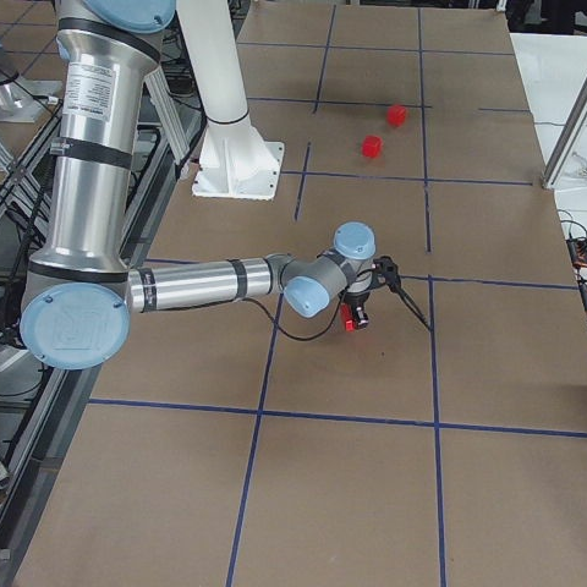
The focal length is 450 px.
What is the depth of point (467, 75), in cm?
182.4
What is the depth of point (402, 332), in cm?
114.5
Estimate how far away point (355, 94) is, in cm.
174.0
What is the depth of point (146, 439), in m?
0.989
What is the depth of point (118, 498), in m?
0.923
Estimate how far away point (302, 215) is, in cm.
137.5
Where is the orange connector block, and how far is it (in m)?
(579, 246), 1.387 m
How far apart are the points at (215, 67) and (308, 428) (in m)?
0.913
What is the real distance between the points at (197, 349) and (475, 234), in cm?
83.8
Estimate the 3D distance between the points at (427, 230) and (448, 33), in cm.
118.9
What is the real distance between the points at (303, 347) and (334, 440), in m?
0.242
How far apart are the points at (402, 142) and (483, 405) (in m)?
0.953
